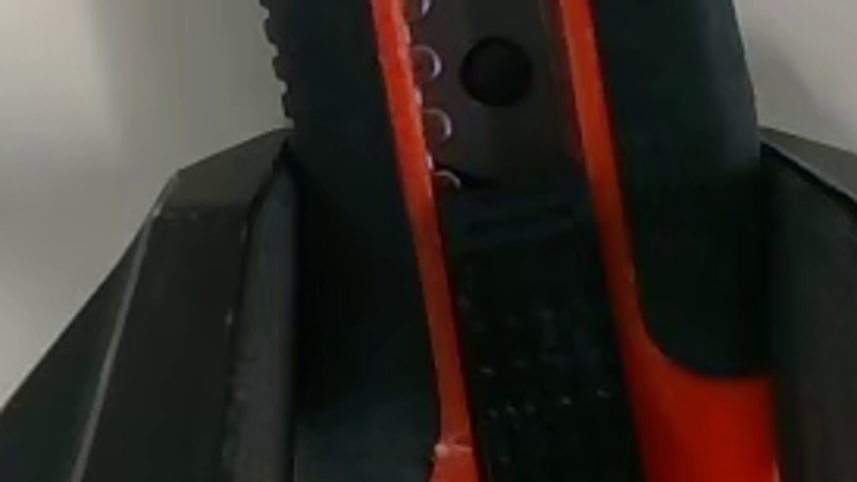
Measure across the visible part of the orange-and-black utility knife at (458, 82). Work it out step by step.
Real size ≈ 3.3 cm
Edge pixels: (285, 100), (742, 53)
Apparent size = √((742 - 285)² + (100 - 53)²) = 459 px
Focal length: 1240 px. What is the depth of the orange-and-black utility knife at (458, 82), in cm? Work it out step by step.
Distance from the camera = focal length × real size / apparent size = 1240 × 3.3 / 459 = 8.9 cm
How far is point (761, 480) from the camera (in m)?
0.089
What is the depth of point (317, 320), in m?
0.089
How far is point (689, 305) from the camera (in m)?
0.088
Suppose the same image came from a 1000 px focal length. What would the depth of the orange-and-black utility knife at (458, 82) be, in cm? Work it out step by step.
Distance from the camera = focal length × real size / apparent size = 1000 × 3.3 / 459 = 7.2 cm
